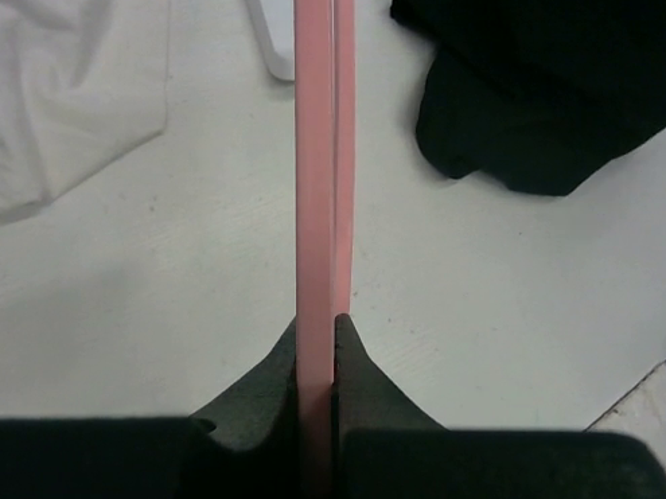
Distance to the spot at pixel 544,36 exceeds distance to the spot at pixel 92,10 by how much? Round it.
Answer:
8 cm
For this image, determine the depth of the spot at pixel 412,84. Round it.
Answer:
43 cm
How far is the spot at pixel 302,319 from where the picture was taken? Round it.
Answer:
9 cm
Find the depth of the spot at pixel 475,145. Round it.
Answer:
40 cm
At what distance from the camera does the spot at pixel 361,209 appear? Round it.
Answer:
39 cm
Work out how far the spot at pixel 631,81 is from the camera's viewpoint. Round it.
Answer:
41 cm
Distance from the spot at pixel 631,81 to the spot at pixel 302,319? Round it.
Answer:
43 cm
